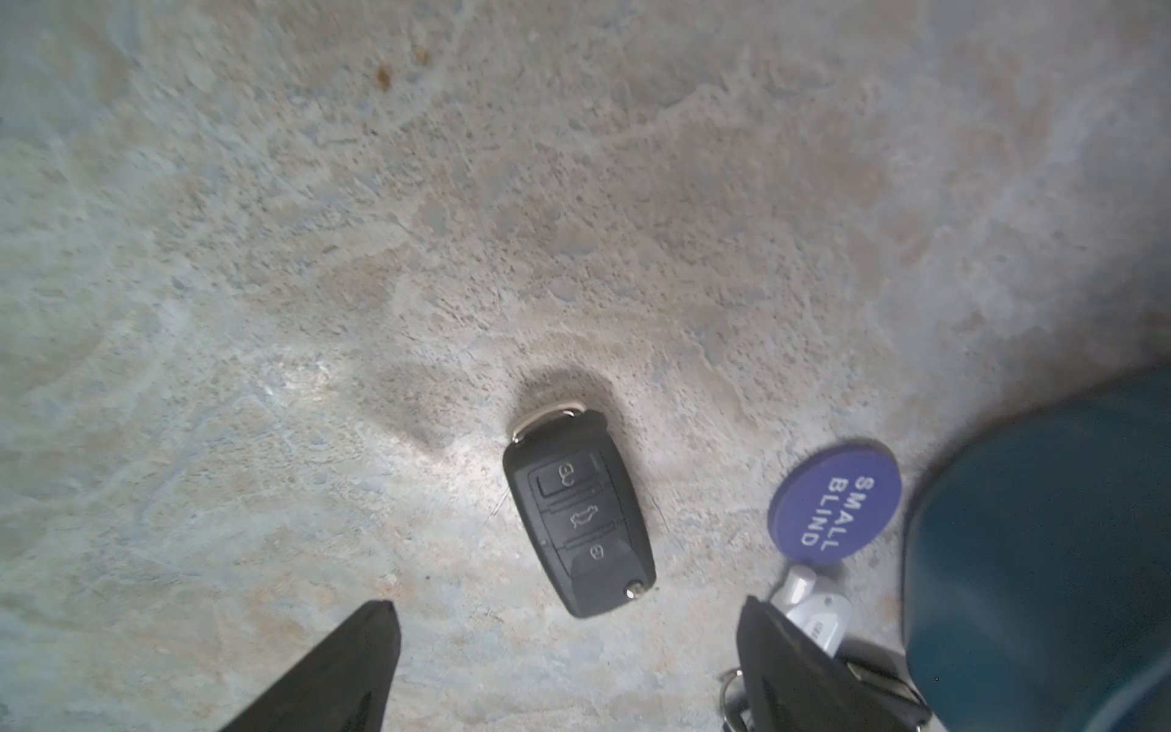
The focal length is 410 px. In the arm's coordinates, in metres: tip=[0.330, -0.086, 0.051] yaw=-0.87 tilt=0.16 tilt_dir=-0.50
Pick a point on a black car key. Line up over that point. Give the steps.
Black car key: pixel (571, 486)
Going straight down, the gripper lands at: (559, 540)
Gap right in the image ~ 0.003 m
Gap up in the image ~ 0.016 m
Image right, in the arm's axes = (cos(yaw), sin(yaw)) = (cos(-0.87), sin(-0.87)) = (0.645, -0.764)
Image up, in the arm's axes = (-sin(yaw), cos(yaw)) = (0.764, 0.645)
Move = gap right * image right + gap up * image up = 0.003 * (0.645, -0.764) + 0.016 * (0.764, 0.645) = (0.014, 0.008) m
Goal = tip + move = (0.330, -0.086) + (0.014, 0.008) = (0.344, -0.078) m
Distance to move = sqrt(0.014**2 + 0.008**2) = 0.016 m
Lined up to begin with (within 0.02 m)? 0.016 < 0.02, so yes
